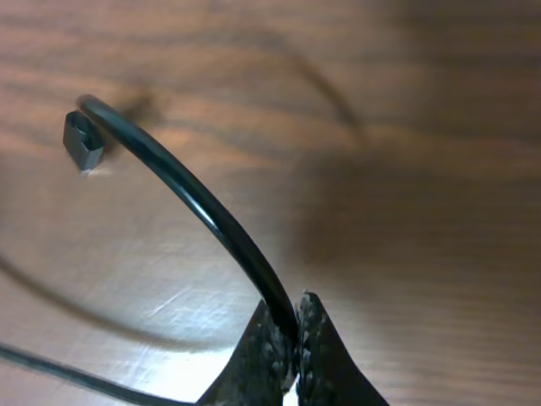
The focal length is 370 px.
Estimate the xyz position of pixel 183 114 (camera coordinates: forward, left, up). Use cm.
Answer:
(15.4, 3.7, 3.7)

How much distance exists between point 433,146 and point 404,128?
0.54 inches

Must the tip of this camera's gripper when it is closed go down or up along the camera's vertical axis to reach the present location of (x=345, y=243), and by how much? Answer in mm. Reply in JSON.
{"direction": "up", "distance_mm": 18}

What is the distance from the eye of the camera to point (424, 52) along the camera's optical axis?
14.7cm

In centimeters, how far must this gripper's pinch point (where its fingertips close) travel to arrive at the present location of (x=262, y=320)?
1.7

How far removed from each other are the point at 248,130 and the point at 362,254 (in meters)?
0.068

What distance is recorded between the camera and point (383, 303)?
5.60 inches

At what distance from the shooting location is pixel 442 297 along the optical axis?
0.461 ft

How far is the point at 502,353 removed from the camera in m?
0.137

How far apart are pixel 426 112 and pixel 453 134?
14 millimetres

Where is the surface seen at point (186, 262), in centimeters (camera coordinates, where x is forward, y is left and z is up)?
(15.0, 3.4, -2.4)

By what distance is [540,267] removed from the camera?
0.138m

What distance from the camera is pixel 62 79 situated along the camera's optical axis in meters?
0.160

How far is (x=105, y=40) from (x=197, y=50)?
1.64 inches

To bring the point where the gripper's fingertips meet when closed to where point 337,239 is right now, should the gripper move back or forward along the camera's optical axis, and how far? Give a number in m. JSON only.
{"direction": "forward", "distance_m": 0.051}

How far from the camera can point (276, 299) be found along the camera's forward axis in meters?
0.087

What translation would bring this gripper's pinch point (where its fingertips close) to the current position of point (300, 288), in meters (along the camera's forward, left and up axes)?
(0.051, -0.009, 0.001)

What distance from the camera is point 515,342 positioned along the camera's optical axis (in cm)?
13.7

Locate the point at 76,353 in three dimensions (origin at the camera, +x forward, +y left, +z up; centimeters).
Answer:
(15.2, 8.0, -6.2)

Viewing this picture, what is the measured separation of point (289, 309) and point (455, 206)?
0.091 meters

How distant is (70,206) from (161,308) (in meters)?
0.058

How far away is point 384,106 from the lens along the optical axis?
0.483ft
